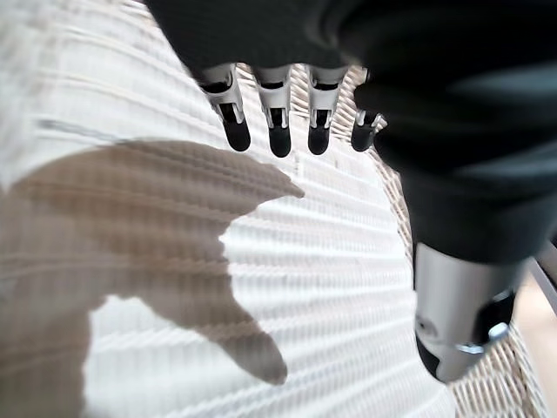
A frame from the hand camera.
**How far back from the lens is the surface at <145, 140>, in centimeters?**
12.3 cm

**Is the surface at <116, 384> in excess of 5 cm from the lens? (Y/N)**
Y

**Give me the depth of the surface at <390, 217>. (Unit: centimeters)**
26.7 cm

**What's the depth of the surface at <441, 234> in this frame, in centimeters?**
6.0 cm

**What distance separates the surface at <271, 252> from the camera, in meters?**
0.151 m

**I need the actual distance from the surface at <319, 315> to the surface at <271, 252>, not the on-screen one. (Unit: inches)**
1.9 in

